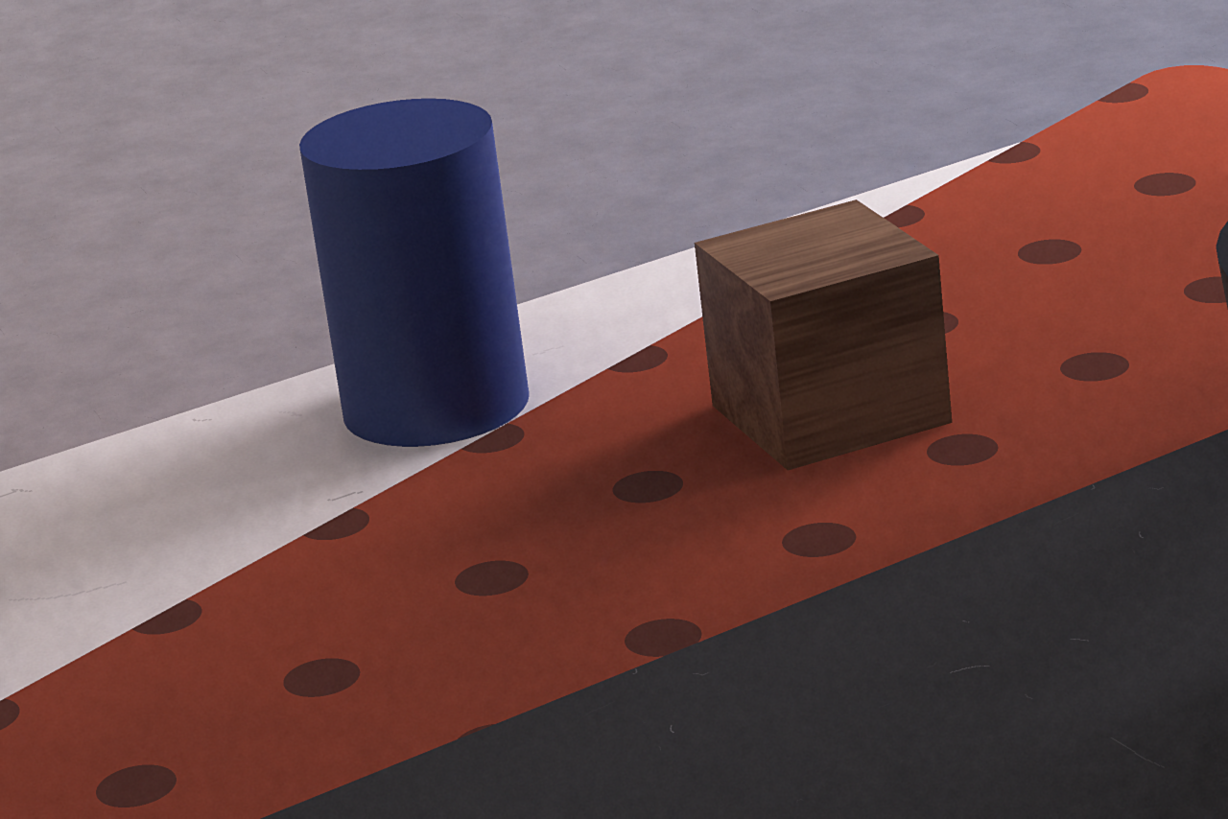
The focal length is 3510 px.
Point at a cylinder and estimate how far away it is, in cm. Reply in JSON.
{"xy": [415, 270], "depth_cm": 82.0}
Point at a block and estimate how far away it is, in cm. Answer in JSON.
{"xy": [824, 333], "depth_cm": 79.3}
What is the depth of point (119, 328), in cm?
329.6
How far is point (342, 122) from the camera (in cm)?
84.1
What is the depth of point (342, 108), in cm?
378.1
